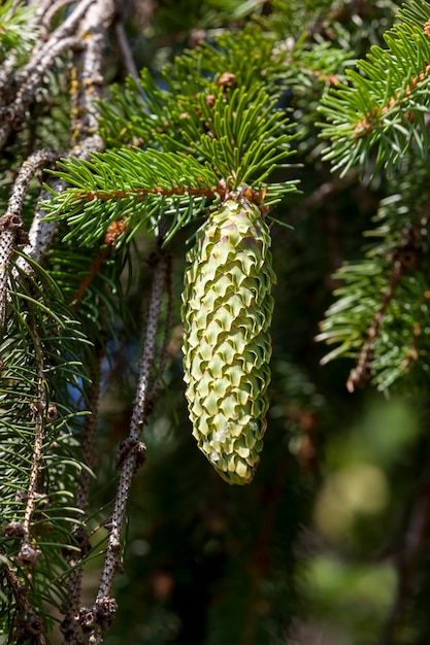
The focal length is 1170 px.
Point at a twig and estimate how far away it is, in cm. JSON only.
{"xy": [36, 465], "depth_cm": 44.2}
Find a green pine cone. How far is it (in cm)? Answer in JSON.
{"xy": [228, 337], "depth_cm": 45.7}
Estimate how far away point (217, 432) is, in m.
0.445
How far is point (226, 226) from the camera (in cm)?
46.9
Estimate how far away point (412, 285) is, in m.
0.600
